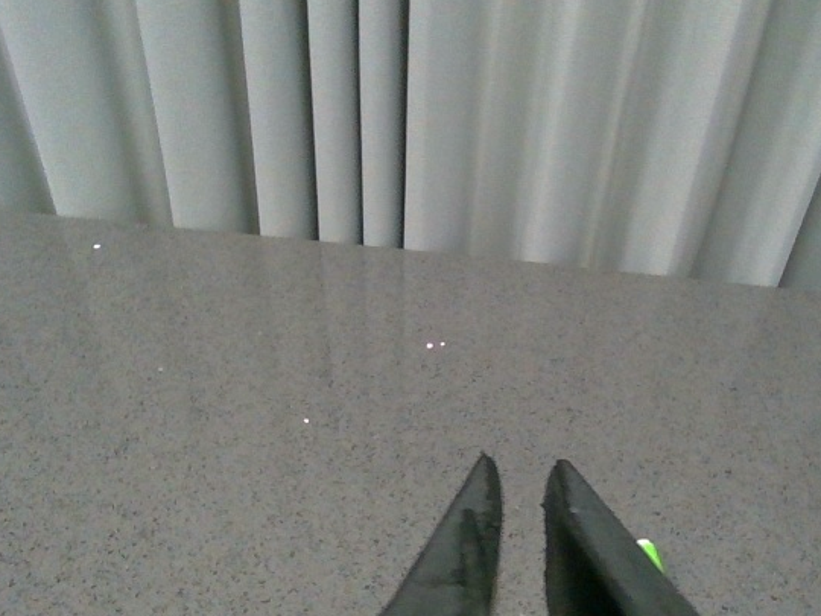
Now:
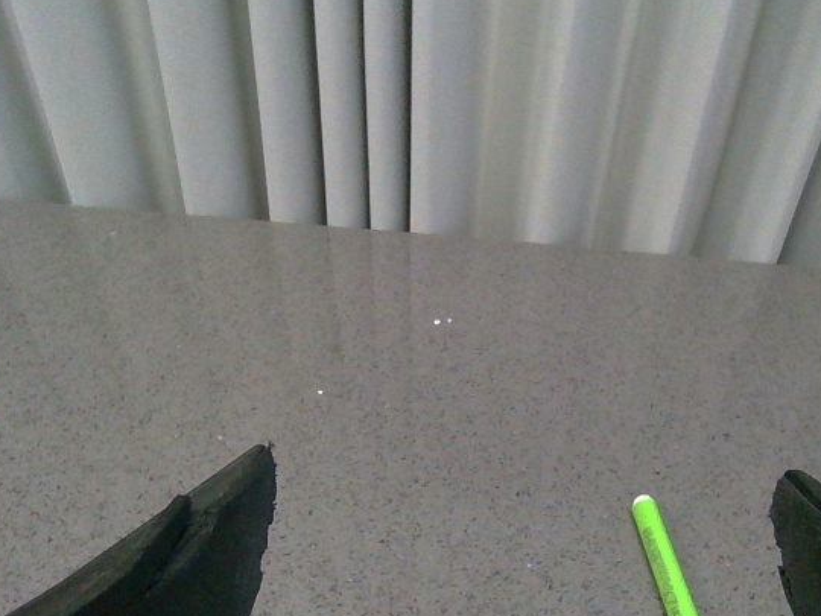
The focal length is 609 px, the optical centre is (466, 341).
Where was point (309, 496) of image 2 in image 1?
[291, 537]
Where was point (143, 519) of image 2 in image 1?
[113, 560]
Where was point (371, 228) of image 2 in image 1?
[364, 244]
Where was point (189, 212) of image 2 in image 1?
[176, 224]
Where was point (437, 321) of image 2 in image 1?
[429, 345]
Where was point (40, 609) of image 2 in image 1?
on the gripper
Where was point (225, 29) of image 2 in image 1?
[216, 39]
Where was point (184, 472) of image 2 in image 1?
[160, 508]
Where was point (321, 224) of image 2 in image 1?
[313, 239]
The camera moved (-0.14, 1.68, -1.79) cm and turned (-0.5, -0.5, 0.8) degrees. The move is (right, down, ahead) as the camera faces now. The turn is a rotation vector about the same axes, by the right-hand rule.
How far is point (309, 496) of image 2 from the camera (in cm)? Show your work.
Match in image 1: (291, 537)
Lens distortion: small
With the camera's turn undone = (291, 537) rotated by (0.5, 0.5, -0.8) degrees = (300, 533)
Shift in y = 533 − 496 = 37 px
Pixels from centre = 533 − 341 = 192 px
Depth = (focal length × move down − pixels from centre × move ahead) ÷ shift = (609 × 1.68 − 192 × (-1.79)) ÷ 37 = (1023.12 − (-343.68)) ÷ 37 = 1366.8 ÷ 37 = 36.9 cm
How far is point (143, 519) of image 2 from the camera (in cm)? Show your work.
Match in image 1: (113, 560)
Lens distortion: small
With the camera's turn undone = (113, 560) rotated by (0.5, 0.5, -0.8) degrees = (124, 558)
Shift in y = 558 − 519 = 39 px
Pixels from centre = 558 − 341 = 217 px
Depth = (focal length × move down − pixels from centre × move ahead) ÷ shift = (609 × 1.68 − 217 × (-1.79)) ÷ 39 = (1023.12 − (-388.43)) ÷ 39 = 1411.55 ÷ 39 = 36.2 cm
